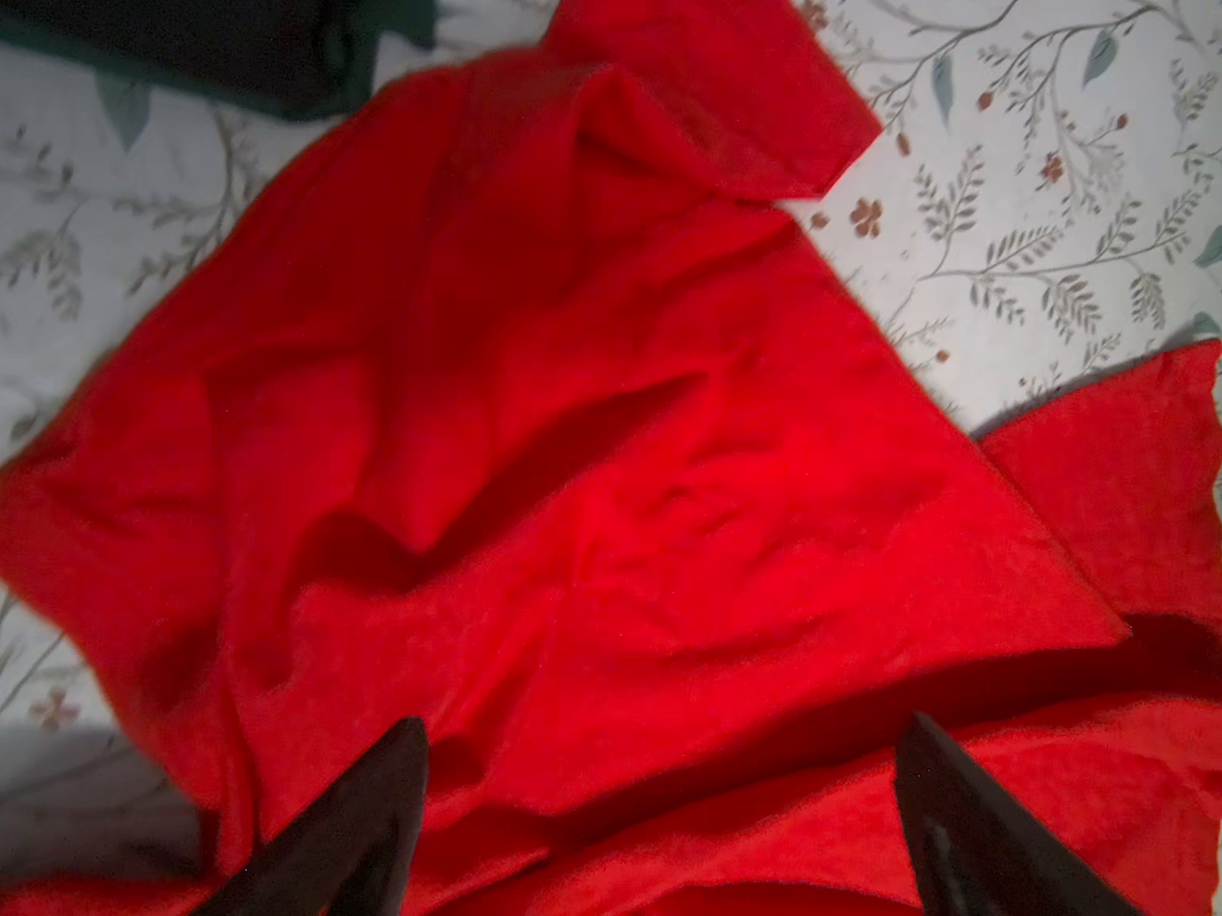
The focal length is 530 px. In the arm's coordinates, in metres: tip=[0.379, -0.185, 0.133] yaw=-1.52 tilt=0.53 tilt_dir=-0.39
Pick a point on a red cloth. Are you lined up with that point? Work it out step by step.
Red cloth: at (513, 461)
Spot straight below the gripper: (581, 590)
Offset right in the picture ≈ -0.025 m
Offset up in the picture ≈ 0.046 m
Picture right, in the arm's axes = (cos(yaw), sin(yaw)) = (cos(-1.52), sin(-1.52)) = (0.051, -0.999)
Picture up, in the arm's axes = (-sin(yaw), cos(yaw)) = (0.999, 0.051)
Move = offset right · picture right + offset up · picture up = -0.025 · (0.051, -0.999) + 0.046 · (0.999, 0.051) = (0.045, 0.027) m
New position = tip + move = (0.379, -0.185) + (0.045, 0.027) = (0.424, -0.158) m
Length of the move = √(0.045² + 0.027²) = 0.052 m
Lined up (within 0.02 m)? 0.052 ≥ 0.02, so no
